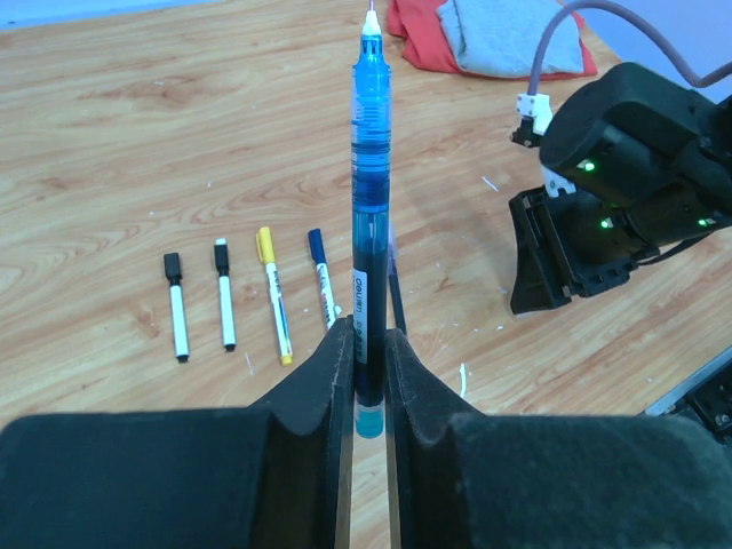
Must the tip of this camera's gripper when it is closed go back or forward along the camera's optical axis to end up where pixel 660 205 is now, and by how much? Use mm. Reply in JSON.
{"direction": "forward", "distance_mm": 128}

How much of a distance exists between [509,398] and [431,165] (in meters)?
0.281

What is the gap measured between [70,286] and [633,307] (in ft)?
1.860

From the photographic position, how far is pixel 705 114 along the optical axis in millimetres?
252

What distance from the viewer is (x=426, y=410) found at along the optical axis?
79 mm

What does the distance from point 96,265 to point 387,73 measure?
40.0 cm

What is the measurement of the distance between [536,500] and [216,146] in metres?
0.524

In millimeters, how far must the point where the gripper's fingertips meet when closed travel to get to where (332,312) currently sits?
270

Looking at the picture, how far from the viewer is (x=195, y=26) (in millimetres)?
575

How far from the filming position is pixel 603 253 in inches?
13.40

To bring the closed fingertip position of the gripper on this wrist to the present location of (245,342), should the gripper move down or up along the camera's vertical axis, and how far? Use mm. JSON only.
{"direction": "down", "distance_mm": 39}

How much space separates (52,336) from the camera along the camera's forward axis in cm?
37.1

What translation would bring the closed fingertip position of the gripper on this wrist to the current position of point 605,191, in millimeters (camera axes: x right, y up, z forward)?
(141, 71, 118)

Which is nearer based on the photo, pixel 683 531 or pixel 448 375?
pixel 683 531

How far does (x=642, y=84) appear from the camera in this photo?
0.780 ft

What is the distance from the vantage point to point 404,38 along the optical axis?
0.635m

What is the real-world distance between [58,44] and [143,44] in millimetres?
92

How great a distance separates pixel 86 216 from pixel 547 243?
16.76 inches

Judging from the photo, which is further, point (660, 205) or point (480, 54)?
point (480, 54)

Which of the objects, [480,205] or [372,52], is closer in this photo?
[372,52]

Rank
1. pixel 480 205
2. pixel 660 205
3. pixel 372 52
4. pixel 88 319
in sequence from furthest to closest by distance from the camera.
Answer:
pixel 480 205 → pixel 88 319 → pixel 660 205 → pixel 372 52

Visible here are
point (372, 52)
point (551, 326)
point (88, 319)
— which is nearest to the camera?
point (372, 52)

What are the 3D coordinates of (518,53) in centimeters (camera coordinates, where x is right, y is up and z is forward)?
(20.3, 31.5, 61.8)

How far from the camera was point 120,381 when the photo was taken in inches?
14.38

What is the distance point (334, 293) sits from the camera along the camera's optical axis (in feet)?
1.431

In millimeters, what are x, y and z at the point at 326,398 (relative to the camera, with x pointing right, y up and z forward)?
(-9, -23, 86)

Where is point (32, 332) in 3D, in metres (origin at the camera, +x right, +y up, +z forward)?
(-0.286, -0.045, 0.370)
